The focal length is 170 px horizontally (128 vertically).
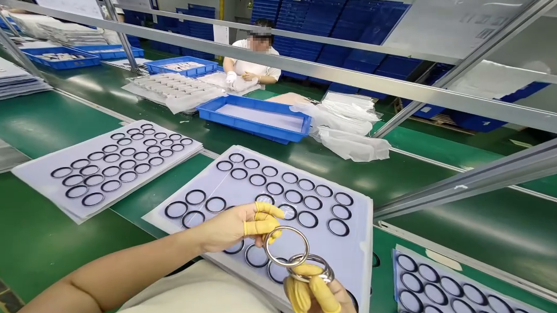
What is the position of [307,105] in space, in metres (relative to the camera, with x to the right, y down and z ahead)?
(0.148, -0.365, 0.937)

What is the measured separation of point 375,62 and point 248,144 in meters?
3.000

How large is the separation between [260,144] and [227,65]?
956 mm

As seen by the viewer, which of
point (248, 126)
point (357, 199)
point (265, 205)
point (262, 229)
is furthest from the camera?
point (248, 126)

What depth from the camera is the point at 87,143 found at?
561 millimetres

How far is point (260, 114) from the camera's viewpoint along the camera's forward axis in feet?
3.405

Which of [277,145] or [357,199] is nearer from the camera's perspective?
[357,199]

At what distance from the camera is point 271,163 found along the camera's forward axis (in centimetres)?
59.1

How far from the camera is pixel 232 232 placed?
208 millimetres

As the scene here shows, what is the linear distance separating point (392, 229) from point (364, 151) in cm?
46.8

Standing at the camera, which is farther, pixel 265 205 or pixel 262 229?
pixel 265 205

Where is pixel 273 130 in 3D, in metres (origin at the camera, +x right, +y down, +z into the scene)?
(-0.028, -0.167, 0.792)

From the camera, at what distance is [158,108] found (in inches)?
37.00

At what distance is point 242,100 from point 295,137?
1.675 ft

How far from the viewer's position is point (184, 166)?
0.657m

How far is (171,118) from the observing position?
936 mm

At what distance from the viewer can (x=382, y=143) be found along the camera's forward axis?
98.8cm

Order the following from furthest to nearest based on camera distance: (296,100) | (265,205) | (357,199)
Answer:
(296,100), (357,199), (265,205)

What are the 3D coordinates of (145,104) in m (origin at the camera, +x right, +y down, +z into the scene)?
(-0.894, -0.468, 0.960)

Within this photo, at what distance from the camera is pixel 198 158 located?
71.0cm

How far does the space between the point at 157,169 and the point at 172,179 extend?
77 mm

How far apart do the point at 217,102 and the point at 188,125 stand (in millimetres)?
269
